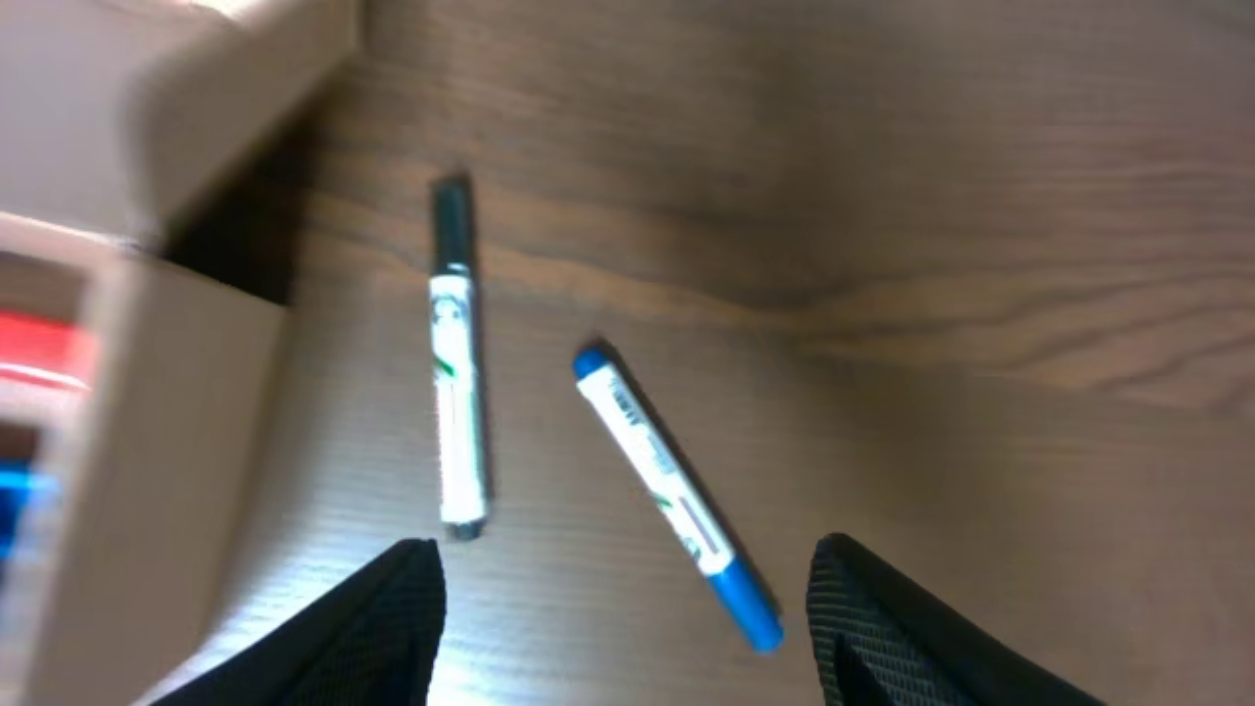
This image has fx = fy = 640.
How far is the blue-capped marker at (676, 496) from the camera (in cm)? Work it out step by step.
Real size ≈ 14.1 cm
Opposite edges: (580, 352), (776, 646)
Size in pixels = √((776 − 580)² + (646 − 352)²) = 353 px
Depth = focal length × real size ÷ size in pixels = 640 × 14.1 ÷ 353 = 25.6 cm
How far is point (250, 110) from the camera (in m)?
0.19
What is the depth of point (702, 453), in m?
0.27
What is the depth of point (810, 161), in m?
0.28
